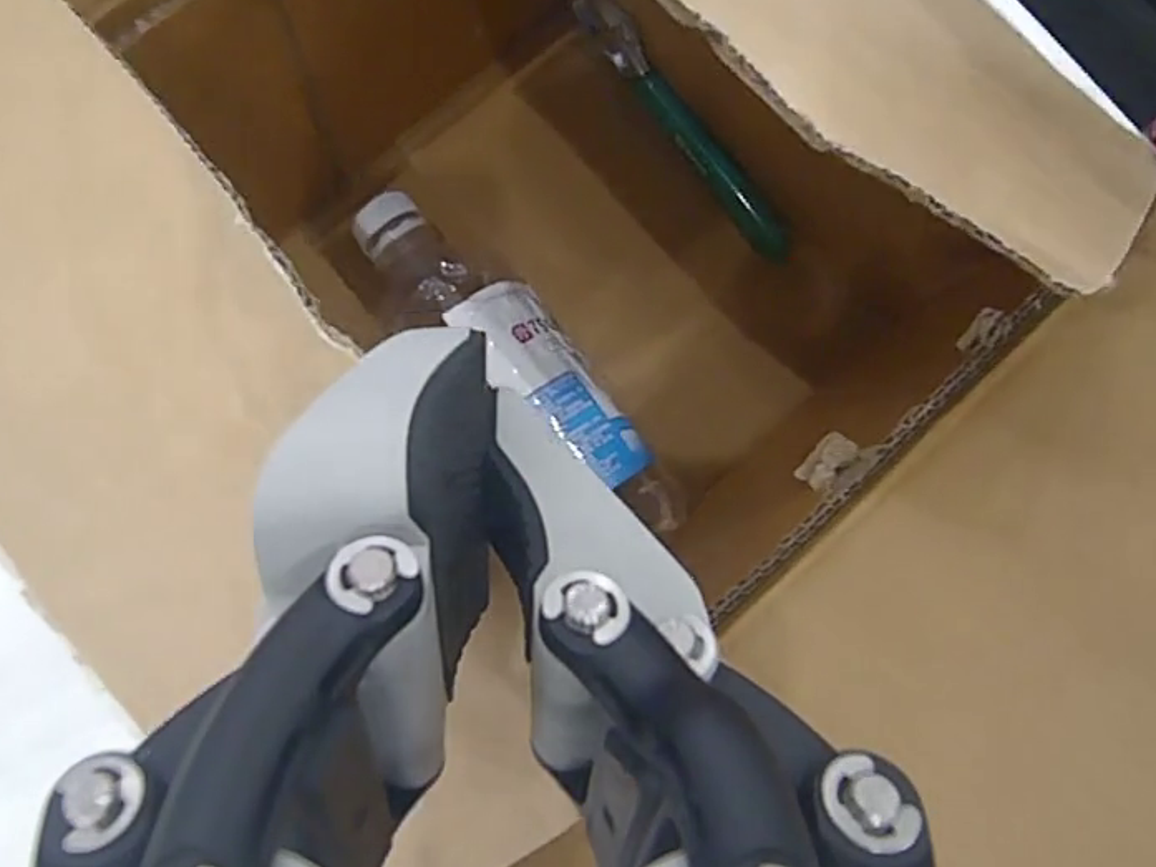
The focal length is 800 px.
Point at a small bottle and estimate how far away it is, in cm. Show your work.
Location: (433, 285)
Edges: (353, 223), (652, 457)
Apparent size = sqrt((652 - 353)**2 + (457 - 223)**2) = 380 px
True size ~ 15.7 cm
Depth = focal length * true size / apparent size = 800 * 15.7 / 380 = 33.1 cm
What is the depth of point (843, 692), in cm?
17.7
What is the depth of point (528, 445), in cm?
11.7
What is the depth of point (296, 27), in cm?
27.4
